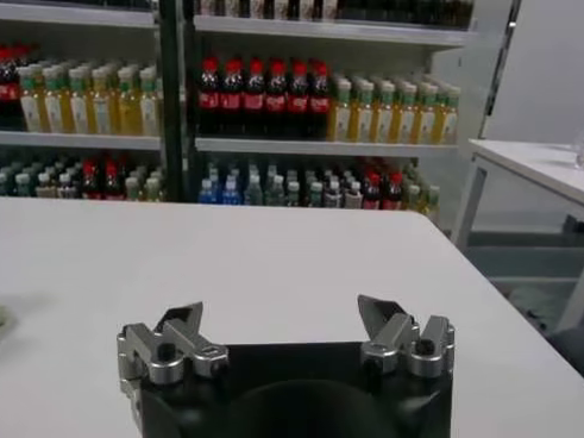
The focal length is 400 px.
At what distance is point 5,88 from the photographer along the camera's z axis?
45.96 inches

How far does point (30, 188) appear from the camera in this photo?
1290mm

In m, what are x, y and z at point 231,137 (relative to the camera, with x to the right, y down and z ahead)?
(-0.199, -0.265, 1.281)

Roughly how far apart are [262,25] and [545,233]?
199.6 cm

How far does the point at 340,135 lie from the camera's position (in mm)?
1330

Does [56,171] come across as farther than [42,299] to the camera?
Yes

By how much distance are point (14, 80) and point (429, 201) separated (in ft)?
4.657

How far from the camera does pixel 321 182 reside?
143.8cm

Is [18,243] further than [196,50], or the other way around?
[196,50]

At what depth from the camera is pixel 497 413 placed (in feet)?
0.996

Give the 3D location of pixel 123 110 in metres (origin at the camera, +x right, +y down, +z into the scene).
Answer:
(-0.540, -0.347, 1.234)

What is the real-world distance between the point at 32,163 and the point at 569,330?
1647mm

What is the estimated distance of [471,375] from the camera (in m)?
0.337

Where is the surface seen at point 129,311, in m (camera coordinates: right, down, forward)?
(-0.157, 0.089, 0.370)

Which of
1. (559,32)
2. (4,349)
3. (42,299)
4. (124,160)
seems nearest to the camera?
(4,349)

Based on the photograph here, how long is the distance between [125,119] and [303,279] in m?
1.044

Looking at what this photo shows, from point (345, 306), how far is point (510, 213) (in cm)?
212.0

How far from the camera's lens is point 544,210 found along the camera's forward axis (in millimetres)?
2219

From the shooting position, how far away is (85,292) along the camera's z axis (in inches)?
15.36

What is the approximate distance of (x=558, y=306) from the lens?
1.333 m

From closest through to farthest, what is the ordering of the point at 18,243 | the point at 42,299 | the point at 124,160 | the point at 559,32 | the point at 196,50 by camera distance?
the point at 42,299
the point at 18,243
the point at 196,50
the point at 124,160
the point at 559,32

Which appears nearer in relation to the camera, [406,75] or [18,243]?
[18,243]

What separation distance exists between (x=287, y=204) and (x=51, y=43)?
1036 millimetres
